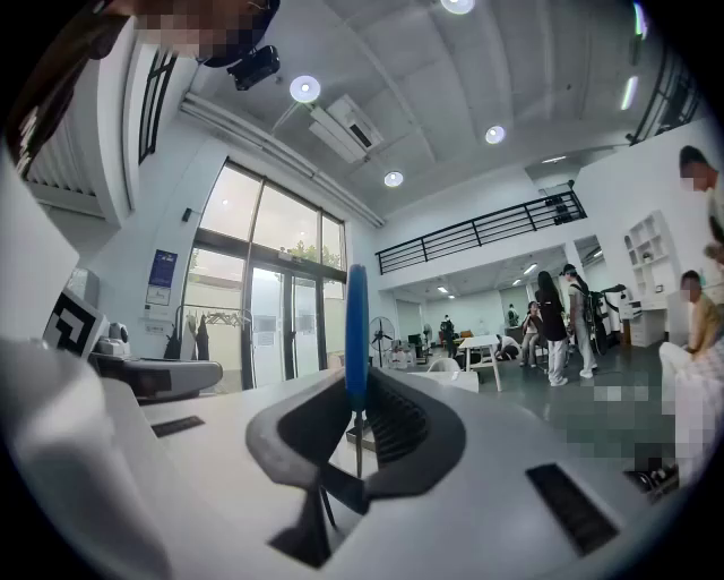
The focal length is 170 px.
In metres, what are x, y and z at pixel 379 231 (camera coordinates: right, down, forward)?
(0.563, -1.917, 5.764)

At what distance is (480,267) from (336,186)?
4.190 m

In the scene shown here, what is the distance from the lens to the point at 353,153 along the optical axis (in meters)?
3.417

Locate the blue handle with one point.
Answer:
(356, 334)

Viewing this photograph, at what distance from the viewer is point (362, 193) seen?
18.123 feet

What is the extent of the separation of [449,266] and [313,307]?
339.9 cm

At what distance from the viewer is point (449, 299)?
674.4 cm

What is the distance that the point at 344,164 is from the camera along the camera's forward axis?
4.388 m

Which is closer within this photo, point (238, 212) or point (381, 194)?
point (238, 212)

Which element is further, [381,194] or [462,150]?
[381,194]

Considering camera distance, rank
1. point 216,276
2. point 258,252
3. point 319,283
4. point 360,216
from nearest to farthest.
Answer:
point 216,276 → point 258,252 → point 319,283 → point 360,216

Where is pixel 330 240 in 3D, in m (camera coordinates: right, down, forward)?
(-0.903, -1.274, 4.591)

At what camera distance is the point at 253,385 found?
2153 mm

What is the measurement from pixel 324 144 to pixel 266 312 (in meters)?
4.347

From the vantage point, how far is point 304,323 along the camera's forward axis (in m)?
3.251

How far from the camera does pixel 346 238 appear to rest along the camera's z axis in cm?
486.0

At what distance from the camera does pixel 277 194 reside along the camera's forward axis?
11.066ft

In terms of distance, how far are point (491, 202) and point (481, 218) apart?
1.886 feet
